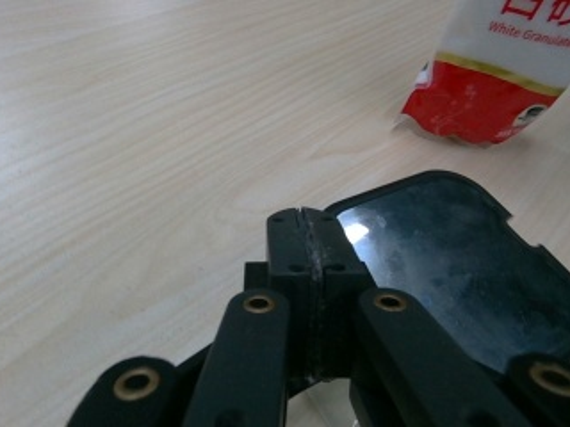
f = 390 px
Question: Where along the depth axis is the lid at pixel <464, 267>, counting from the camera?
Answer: Around 227 millimeters

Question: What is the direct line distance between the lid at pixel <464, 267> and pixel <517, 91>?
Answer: Around 121 millimeters

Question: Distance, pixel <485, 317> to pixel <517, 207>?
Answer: Around 96 millimeters

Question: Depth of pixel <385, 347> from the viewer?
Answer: Around 62 millimeters

